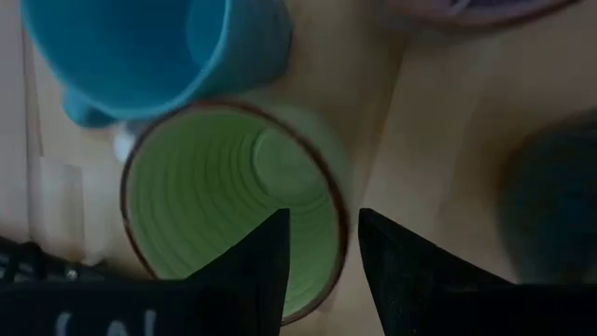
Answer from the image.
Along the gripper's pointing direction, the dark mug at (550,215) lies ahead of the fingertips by 2.3 inches.
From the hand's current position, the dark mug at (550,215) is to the right.
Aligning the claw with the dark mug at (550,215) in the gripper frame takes 5.3 inches right and 1.1 inches down.
